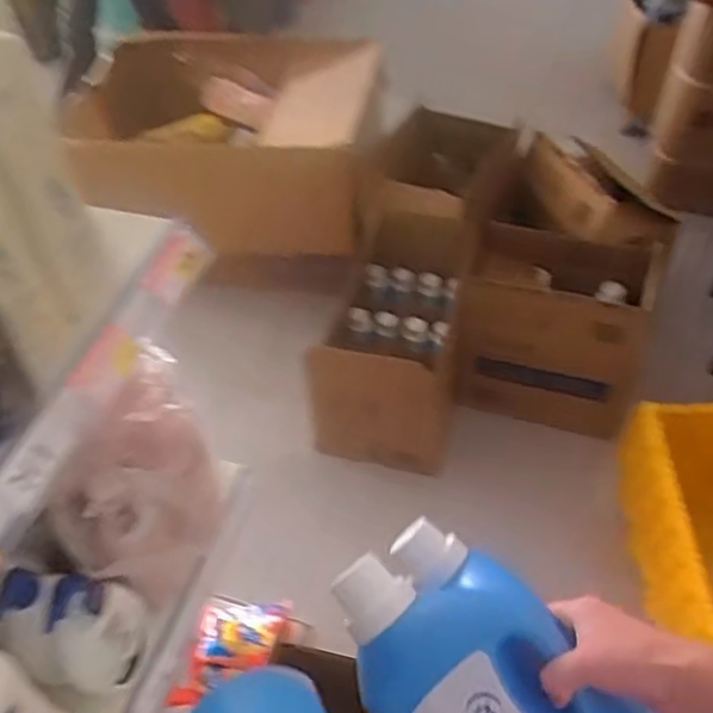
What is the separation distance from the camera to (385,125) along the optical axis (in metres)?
2.610

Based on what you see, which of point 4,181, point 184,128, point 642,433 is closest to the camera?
point 4,181

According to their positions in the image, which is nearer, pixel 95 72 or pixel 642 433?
pixel 642 433

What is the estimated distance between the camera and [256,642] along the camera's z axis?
1342 millimetres

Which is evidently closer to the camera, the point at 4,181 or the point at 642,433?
the point at 4,181

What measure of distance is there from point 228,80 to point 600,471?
1.773 metres

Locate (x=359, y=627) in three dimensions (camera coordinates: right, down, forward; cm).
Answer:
(0.2, 19.5, 53.2)

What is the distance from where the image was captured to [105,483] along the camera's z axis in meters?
0.775

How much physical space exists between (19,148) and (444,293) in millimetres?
1491

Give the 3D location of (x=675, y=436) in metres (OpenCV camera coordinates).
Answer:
(0.653, 0.165, 1.518)

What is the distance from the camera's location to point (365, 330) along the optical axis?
1865 millimetres

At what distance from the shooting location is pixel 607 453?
184.4cm

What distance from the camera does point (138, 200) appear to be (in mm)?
1970

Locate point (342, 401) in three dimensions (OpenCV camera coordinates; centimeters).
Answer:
(-3.0, 9.9, 164.9)

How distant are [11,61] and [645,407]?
1.316 metres

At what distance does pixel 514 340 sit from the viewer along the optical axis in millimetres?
1696

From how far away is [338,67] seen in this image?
232.1 centimetres

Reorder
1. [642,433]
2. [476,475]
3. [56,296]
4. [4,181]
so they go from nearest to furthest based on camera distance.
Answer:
1. [4,181]
2. [56,296]
3. [642,433]
4. [476,475]

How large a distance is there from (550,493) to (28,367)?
1.573 meters

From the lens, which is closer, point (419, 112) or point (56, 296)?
point (56, 296)

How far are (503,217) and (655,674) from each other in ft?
4.564

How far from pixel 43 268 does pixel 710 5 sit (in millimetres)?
1911

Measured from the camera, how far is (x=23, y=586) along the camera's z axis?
2.512ft
